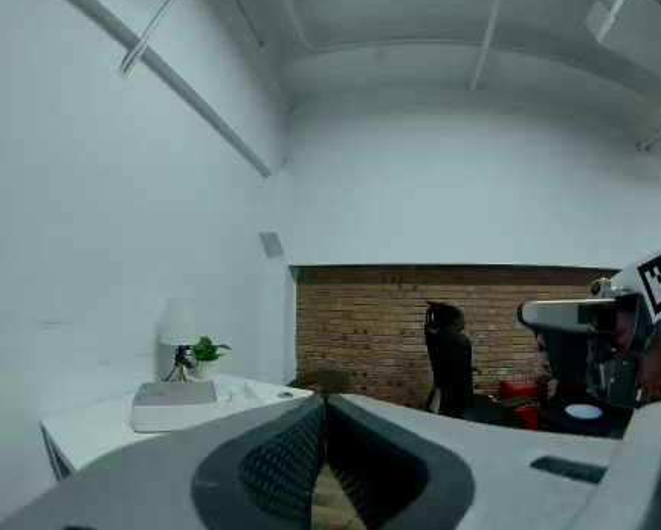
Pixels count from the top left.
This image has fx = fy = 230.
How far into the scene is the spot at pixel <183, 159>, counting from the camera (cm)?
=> It's 96.5 centimeters away.
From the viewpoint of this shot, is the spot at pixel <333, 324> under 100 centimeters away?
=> No
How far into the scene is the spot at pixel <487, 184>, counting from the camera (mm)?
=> Depth: 1609 millimeters.
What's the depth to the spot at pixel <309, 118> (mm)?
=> It's roughly 2002 millimeters from the lens.
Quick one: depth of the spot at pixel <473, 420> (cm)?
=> Around 97.7 centimeters.
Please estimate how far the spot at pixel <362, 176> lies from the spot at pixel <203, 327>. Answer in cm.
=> About 155.8 centimeters, straight-line.
